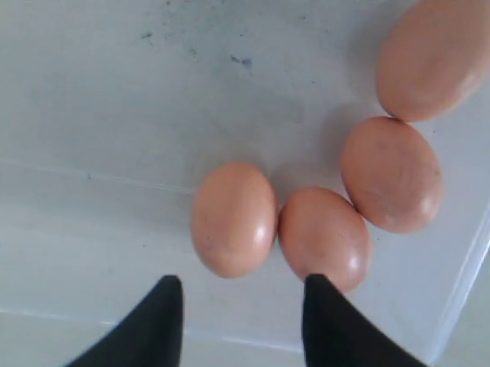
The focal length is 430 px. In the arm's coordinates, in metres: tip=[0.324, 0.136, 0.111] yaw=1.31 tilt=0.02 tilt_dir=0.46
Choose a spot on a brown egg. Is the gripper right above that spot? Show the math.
Brown egg: pixel (438, 54)
Where the gripper would land: (240, 203)
Offset right in the picture: about 0.076 m
Offset up in the picture: about 0.064 m
Picture right, in the arm's axes = (cos(yaw), sin(yaw)) = (cos(1.31), sin(1.31)) = (0.258, 0.966)
Picture up, in the arm's axes = (-sin(yaw), cos(yaw)) = (-0.966, 0.258)
Move = offset right * picture right + offset up * picture up = 0.076 * (0.258, 0.966) + 0.064 * (-0.966, 0.258) = (-0.042, 0.090) m
Target = tip + move = (0.324, 0.136) + (-0.042, 0.090) = (0.282, 0.226) m
Length of the move = sqrt((-0.042)^2 + 0.090^2) = 0.099 m
Lined up (within 0.02 m)? 0.099 >= 0.02, so no
